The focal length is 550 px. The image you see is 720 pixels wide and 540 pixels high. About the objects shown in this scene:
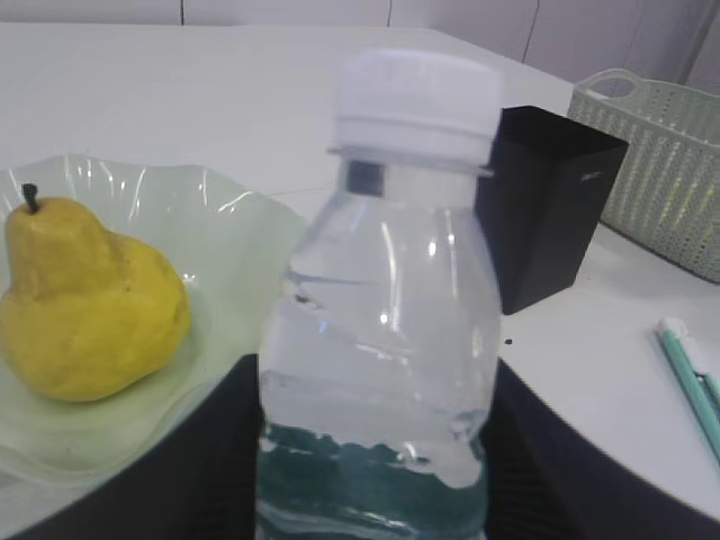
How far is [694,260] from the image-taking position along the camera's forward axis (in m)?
0.389

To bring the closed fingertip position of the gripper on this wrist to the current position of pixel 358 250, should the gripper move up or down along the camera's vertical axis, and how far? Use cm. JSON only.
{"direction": "up", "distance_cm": 3.2}

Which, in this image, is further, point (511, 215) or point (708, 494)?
point (511, 215)

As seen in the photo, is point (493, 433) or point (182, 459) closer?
point (182, 459)

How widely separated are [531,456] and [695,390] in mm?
235

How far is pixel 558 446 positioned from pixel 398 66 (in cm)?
6.5

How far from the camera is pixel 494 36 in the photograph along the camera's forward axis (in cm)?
109.3

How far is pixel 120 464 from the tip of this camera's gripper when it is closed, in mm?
119

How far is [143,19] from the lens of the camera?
827 mm

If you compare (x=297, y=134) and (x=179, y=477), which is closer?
(x=179, y=477)

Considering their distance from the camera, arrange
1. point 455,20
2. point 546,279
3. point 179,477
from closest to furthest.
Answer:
point 179,477 → point 546,279 → point 455,20

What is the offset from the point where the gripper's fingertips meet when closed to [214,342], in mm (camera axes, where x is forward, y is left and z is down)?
(153, 74, 13)

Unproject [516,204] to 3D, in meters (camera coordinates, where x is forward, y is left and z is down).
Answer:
(0.309, -0.087, -0.027)

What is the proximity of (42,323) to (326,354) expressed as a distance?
16.5 cm

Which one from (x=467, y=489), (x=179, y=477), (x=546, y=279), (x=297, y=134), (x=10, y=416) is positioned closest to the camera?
(x=179, y=477)

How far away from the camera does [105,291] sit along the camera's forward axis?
0.711ft

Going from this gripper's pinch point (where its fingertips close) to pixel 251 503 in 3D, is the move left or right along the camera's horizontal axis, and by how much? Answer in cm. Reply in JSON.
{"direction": "left", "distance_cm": 2.2}

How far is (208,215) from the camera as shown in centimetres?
31.6

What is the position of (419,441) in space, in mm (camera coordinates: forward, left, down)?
(94, -10, 32)

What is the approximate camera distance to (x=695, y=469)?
236 mm

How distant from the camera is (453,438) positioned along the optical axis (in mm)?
95

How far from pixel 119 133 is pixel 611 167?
40.4 cm

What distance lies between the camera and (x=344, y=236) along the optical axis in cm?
9.7

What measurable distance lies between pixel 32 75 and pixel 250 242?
0.447 metres

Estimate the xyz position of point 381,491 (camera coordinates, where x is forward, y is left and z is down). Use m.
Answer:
(0.092, -0.004, 0.040)

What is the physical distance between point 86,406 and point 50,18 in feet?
2.452

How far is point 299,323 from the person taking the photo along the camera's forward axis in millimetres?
95
